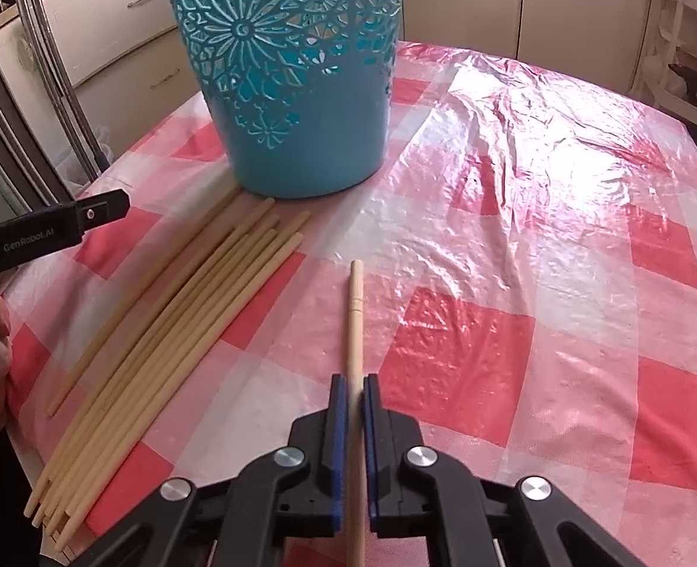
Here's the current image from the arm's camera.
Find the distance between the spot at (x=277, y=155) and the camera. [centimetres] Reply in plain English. The depth of the spot at (x=277, y=155) is 17.2 centimeters.
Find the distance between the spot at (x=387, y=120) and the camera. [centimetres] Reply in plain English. The depth of the spot at (x=387, y=120) is 19.2 centimeters.
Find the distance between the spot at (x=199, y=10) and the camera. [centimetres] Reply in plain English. The depth of the spot at (x=199, y=10) is 10.9 centimeters.
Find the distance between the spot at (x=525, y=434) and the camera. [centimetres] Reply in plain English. The depth of the spot at (x=525, y=434) is 11.0 centimeters.
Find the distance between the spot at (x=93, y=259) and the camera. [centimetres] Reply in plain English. The depth of the spot at (x=93, y=259) is 19.4 centimeters.
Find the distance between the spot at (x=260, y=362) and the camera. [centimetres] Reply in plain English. The depth of the spot at (x=260, y=362) is 14.1 centimeters.
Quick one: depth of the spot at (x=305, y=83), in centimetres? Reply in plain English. Along the camera's viewing axis, the spot at (x=305, y=83) is 14.0 centimeters out.
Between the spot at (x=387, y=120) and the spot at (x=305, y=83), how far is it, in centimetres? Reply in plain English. Straight-line distance, the spot at (x=305, y=83) to the spot at (x=387, y=120): 6.7 centimeters.
